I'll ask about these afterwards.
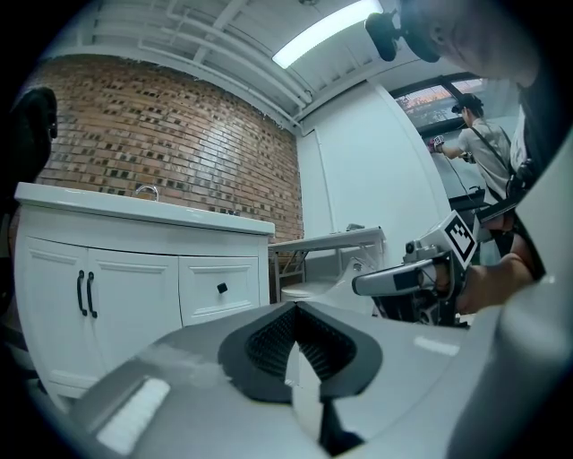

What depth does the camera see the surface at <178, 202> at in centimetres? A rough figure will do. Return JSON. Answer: {"value_cm": 70}
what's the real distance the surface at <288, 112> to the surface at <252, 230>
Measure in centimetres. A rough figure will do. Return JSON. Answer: {"value_cm": 218}
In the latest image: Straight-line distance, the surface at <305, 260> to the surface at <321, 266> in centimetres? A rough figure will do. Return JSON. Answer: {"value_cm": 19}
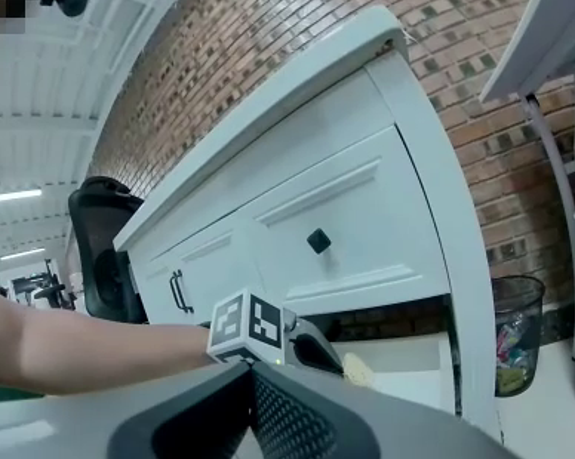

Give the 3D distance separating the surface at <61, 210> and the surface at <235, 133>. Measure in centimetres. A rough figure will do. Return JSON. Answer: {"value_cm": 499}
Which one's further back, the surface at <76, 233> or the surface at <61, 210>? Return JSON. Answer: {"value": "surface at <61, 210>"}
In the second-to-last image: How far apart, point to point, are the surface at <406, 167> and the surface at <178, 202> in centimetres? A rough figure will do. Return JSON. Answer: {"value_cm": 177}
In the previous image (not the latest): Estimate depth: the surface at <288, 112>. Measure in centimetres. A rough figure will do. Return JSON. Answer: {"value_cm": 169}
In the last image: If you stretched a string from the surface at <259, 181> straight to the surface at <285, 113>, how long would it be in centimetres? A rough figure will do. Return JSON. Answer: {"value_cm": 12}
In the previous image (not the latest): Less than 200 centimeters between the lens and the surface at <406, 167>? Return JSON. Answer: {"value": true}
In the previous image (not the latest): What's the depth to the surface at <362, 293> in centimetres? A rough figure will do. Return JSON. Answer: {"value_cm": 15}
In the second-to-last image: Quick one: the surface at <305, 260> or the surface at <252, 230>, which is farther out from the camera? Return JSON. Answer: {"value": "surface at <305, 260>"}
